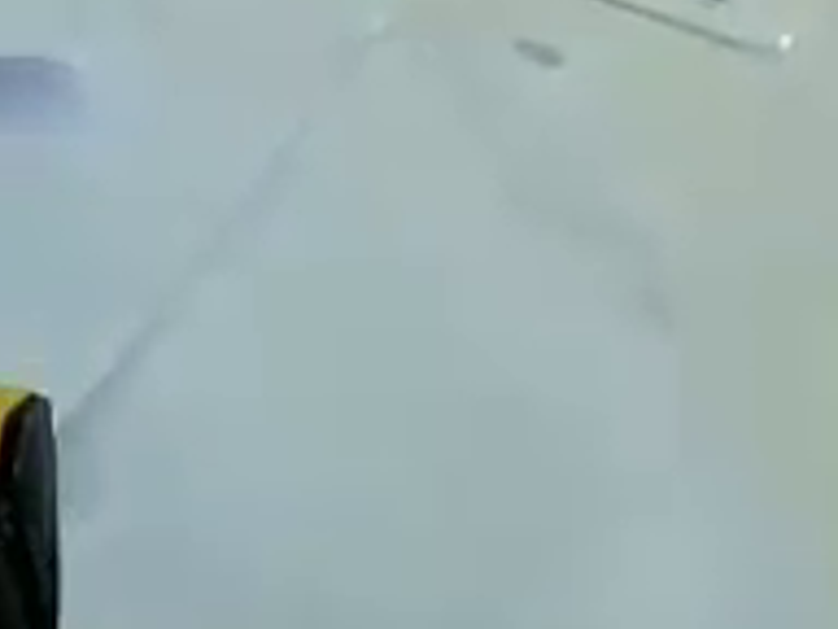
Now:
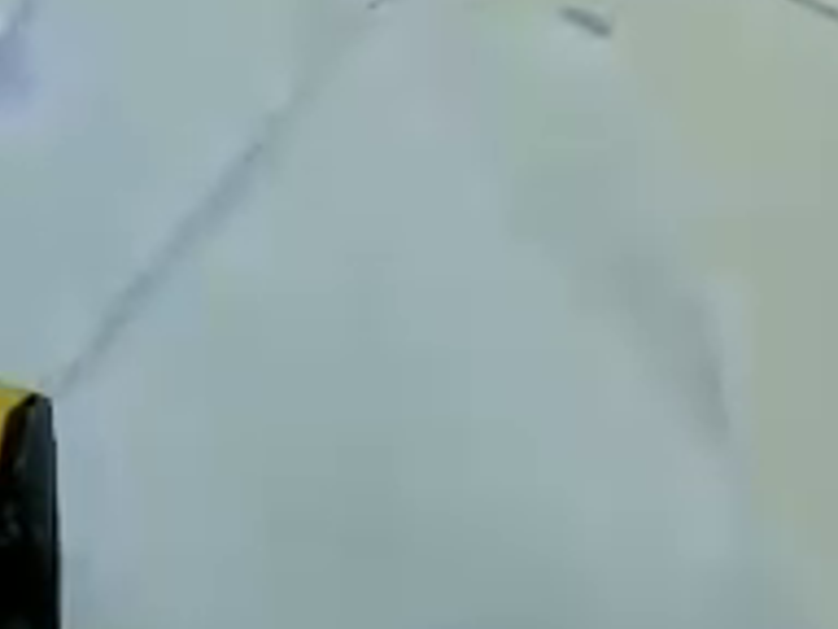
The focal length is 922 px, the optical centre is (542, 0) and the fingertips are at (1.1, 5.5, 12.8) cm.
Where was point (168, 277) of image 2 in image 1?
[196, 291]
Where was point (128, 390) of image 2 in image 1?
[158, 392]
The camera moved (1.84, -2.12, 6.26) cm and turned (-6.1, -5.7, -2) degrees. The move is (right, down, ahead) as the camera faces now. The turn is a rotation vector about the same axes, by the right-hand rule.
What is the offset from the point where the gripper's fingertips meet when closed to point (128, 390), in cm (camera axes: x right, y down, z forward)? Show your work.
Same point in image 1: (158, 392)
Lens distortion: too large to triangulate
Estimated depth: about 16.5 cm
Right of the camera: about -8.6 cm
Down from the camera: about 8.1 cm
Offset = (right, down, depth) - fingertips = (-8.6, 8.1, 16.5) - (1.1, 5.5, 12.8) = (-9.7, 2.6, 3.7) cm
Would closing now pinch that exact spot? no
